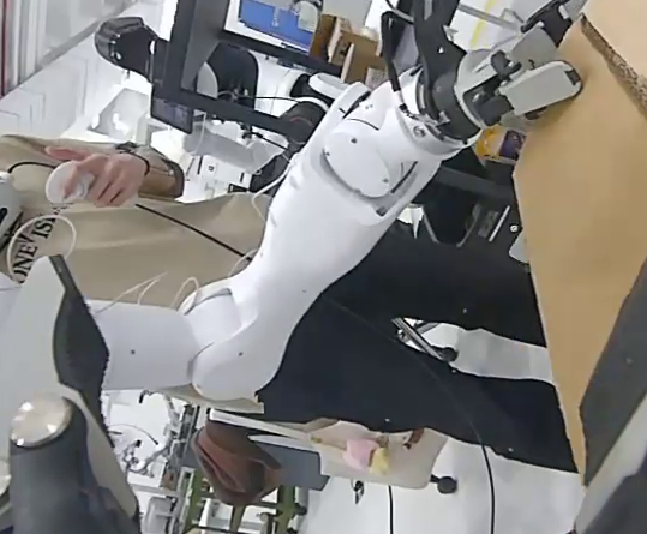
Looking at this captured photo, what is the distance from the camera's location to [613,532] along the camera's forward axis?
65 mm

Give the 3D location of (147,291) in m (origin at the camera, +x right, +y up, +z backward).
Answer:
(-0.251, -0.037, -0.871)

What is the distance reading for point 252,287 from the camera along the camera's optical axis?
0.610m

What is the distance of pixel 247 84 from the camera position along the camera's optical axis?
1348 mm

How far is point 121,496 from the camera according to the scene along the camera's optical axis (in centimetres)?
8.7

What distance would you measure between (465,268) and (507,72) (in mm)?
627

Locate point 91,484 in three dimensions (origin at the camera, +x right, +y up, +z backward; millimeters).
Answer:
(-29, -27, -79)

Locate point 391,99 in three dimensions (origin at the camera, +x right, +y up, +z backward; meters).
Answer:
(0.054, 0.133, -0.463)

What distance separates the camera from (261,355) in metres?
0.645

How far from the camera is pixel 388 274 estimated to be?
3.054ft

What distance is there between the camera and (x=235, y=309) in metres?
0.625

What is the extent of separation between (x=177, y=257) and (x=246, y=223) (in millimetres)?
119

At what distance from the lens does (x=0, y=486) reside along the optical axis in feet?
0.272

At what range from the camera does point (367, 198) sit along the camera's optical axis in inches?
20.52
